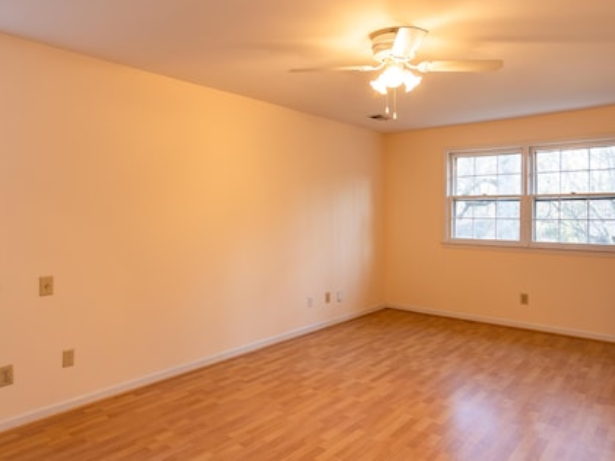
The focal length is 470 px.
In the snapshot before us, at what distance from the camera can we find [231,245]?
4.38 meters

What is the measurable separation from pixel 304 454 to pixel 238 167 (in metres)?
2.64

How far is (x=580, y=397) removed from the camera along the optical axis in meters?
3.41

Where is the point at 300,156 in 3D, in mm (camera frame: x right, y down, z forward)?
(-76, -802, 5101)

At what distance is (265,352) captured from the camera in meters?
4.50

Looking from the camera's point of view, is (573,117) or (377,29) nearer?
(377,29)

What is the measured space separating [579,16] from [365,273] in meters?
4.04

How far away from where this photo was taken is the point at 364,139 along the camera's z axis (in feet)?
19.8

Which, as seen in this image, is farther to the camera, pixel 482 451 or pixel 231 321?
pixel 231 321

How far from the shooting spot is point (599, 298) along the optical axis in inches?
190

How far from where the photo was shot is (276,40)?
2.95 m

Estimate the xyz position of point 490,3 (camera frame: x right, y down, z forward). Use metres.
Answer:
(0.95, -1.18, 2.41)

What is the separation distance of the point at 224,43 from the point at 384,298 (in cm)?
439

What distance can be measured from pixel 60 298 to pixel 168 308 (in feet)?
2.82

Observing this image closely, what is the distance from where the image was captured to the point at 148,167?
12.1 ft

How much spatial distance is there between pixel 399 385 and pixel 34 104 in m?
3.24

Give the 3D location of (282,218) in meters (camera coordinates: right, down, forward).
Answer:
(-0.25, -0.13, 4.90)

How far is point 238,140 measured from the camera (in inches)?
174

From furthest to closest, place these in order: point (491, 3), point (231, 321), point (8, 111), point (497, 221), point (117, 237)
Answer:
point (497, 221)
point (231, 321)
point (117, 237)
point (8, 111)
point (491, 3)

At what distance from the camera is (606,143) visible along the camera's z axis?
477 cm

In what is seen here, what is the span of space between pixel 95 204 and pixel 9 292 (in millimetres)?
777

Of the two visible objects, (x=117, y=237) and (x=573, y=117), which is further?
(x=573, y=117)

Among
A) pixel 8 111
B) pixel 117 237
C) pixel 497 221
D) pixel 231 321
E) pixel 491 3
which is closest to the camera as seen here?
pixel 491 3
